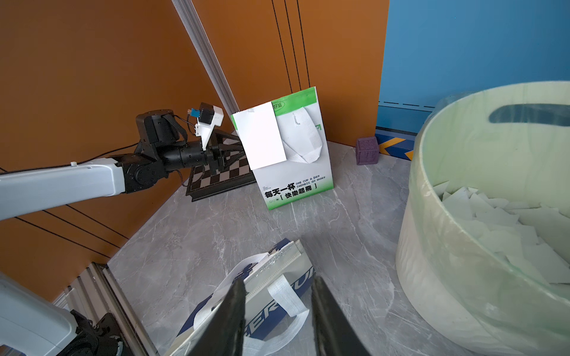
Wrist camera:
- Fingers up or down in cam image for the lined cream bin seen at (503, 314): Down
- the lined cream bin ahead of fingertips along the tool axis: 35 millimetres
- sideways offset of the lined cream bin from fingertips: Right by 179 millimetres
